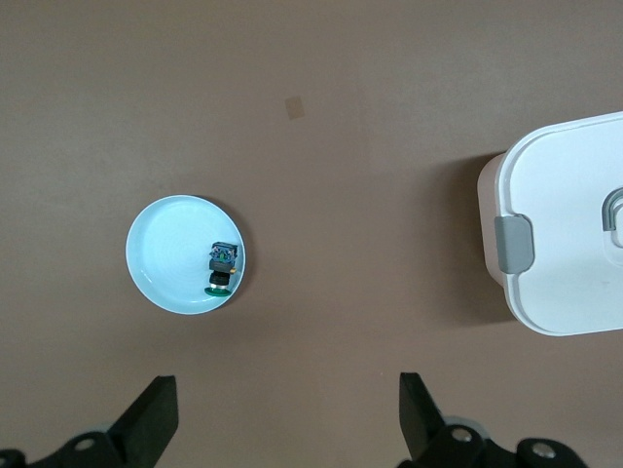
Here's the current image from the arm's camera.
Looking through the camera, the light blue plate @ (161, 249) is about 23.1 inches away.
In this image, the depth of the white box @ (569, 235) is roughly 15.9 inches.
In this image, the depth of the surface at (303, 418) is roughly 24.5 inches.
